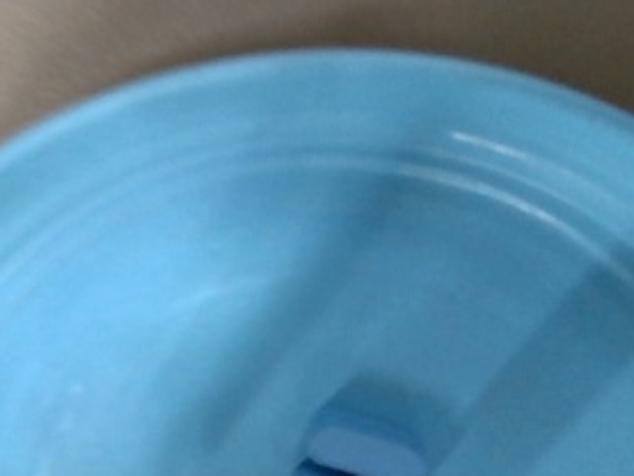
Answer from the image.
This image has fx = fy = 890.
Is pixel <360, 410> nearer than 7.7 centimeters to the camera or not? No.
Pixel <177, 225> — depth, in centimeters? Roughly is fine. About 15 centimeters.
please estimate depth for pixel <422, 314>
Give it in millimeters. About 161 millimeters.
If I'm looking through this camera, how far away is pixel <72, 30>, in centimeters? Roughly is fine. About 15 centimeters.
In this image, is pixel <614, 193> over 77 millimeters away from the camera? Yes.
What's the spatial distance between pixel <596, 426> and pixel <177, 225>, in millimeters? About 85 millimeters.
